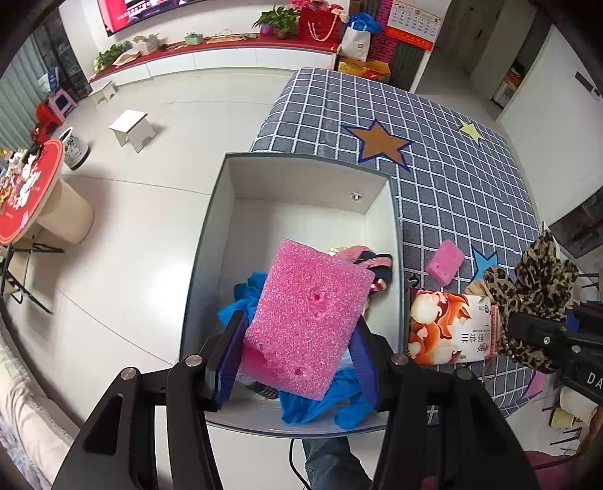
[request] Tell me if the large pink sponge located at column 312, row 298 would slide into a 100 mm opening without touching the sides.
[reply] Yes
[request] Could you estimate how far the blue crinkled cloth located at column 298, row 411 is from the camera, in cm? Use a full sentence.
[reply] From the viewpoint of this photo, the blue crinkled cloth located at column 298, row 411 is 18.2 cm away.
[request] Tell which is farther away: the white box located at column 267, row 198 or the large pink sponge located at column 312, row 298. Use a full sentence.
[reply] For the white box located at column 267, row 198 versus the large pink sponge located at column 312, row 298, the deeper object is the white box.
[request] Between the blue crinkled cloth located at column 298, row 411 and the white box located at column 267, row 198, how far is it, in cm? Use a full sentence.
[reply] distance from the white box located at column 267, row 198 to the blue crinkled cloth located at column 298, row 411 is roughly 26.6 cm
